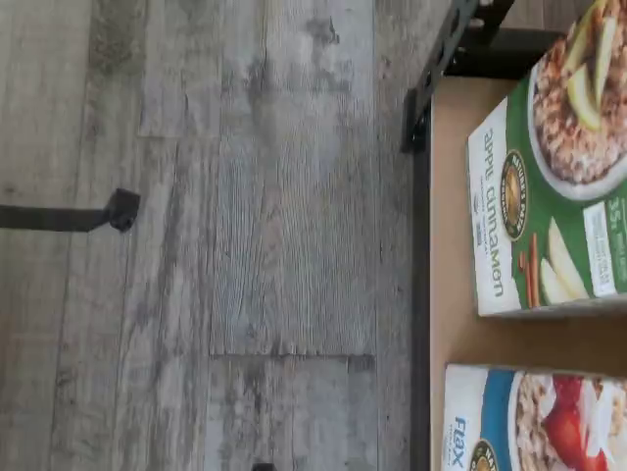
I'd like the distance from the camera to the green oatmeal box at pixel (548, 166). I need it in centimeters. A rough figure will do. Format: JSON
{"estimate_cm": 29}
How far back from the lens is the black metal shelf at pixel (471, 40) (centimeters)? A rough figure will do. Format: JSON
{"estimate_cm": 39}
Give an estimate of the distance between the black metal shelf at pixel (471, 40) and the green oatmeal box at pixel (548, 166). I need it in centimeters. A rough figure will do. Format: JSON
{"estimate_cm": 14}
